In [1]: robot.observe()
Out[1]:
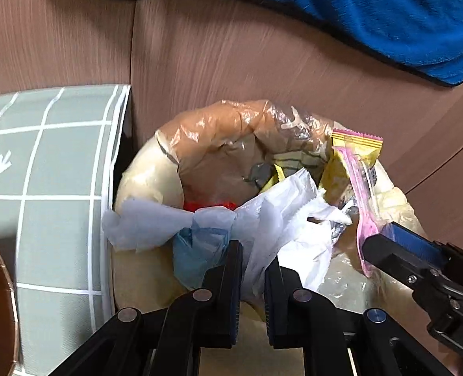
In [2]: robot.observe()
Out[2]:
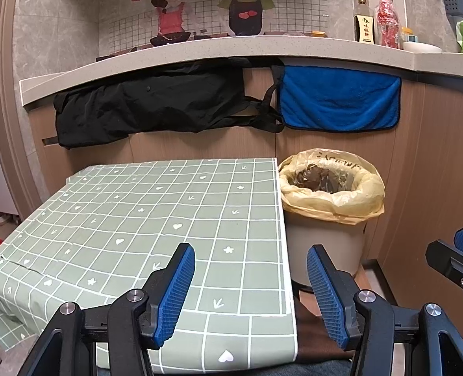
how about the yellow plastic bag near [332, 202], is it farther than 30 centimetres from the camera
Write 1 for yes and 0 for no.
1
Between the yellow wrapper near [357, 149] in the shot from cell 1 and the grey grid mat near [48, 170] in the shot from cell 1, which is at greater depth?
The yellow wrapper is the farther one.
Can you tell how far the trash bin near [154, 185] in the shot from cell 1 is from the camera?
Maybe 13.6 centimetres.
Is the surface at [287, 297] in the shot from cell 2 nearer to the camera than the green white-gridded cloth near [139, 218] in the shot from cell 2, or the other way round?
the surface at [287, 297] in the shot from cell 2
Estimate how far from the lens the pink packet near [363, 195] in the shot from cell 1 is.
Estimated at 14.3 centimetres.
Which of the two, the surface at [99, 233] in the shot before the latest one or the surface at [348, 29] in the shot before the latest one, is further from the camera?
The surface at [348, 29] in the shot before the latest one is more distant.
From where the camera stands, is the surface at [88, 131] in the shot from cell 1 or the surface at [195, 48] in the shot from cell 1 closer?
The nearer one is the surface at [88, 131] in the shot from cell 1.
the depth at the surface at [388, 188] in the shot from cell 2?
I'd say 64.8 centimetres.
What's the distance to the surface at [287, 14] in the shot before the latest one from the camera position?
It's about 13.0 centimetres away.
